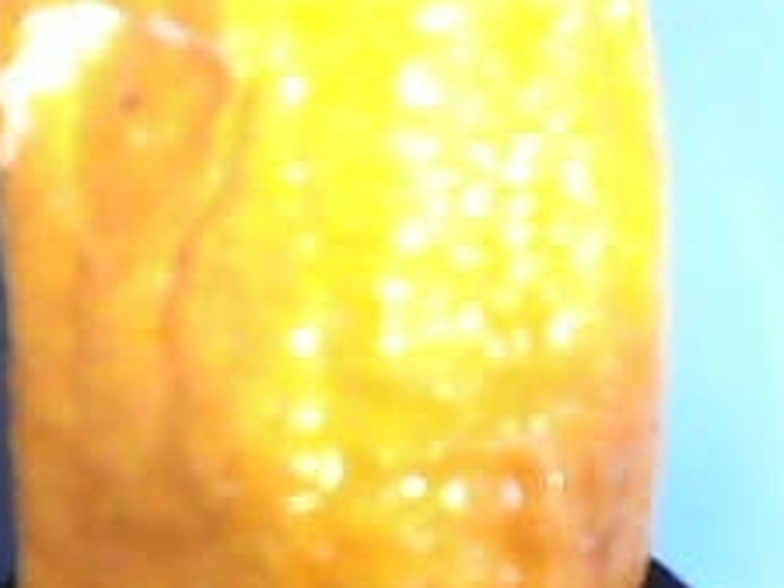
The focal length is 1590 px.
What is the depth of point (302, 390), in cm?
8.8
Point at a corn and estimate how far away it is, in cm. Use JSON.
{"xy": [316, 428], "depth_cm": 8.8}
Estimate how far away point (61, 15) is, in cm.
9.1
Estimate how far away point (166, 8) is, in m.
0.089
